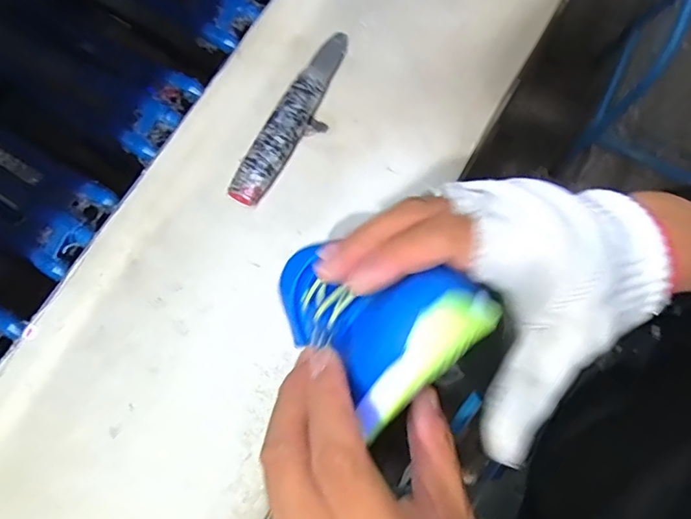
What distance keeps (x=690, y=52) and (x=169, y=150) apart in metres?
1.15

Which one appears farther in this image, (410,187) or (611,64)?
(611,64)

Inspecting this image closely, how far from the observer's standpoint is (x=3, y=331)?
1.514 feet

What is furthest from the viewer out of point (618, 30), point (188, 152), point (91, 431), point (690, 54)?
point (618, 30)

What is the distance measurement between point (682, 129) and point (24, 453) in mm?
1340

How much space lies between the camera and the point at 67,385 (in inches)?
15.15

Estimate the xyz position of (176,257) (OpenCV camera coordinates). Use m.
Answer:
(-0.133, -0.001, 0.408)

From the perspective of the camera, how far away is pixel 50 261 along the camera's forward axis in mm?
474

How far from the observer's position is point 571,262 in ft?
0.75

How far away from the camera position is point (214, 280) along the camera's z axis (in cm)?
40.4

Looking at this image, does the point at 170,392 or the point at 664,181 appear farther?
the point at 664,181

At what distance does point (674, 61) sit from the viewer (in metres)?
1.10

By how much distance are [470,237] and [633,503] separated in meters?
0.21

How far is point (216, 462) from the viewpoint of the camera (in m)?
0.38

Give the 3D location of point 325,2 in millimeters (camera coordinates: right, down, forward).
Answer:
(-18, -223, 451)

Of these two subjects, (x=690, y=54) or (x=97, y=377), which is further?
(x=690, y=54)

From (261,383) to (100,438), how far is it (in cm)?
12.1

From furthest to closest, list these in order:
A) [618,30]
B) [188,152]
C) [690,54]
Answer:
[618,30] > [690,54] > [188,152]

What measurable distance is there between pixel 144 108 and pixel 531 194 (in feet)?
1.33

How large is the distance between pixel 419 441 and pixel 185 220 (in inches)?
10.36

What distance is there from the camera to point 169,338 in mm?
396

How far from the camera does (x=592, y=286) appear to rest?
0.780 ft

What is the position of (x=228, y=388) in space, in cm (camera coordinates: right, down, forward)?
(-8.8, 9.7, 38.8)
